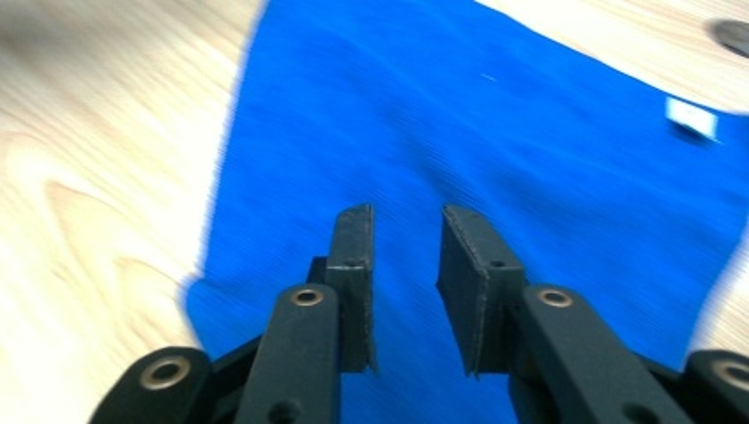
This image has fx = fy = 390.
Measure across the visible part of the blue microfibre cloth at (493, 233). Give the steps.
Physical span ~ 22.3 cm
Edges: (224, 164), (710, 289)
Span in the image = sqrt((710 - 224)**2 + (289 - 164)**2) = 502 px
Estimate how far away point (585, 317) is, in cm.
6.2
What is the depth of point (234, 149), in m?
0.188
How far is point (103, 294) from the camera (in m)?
0.146
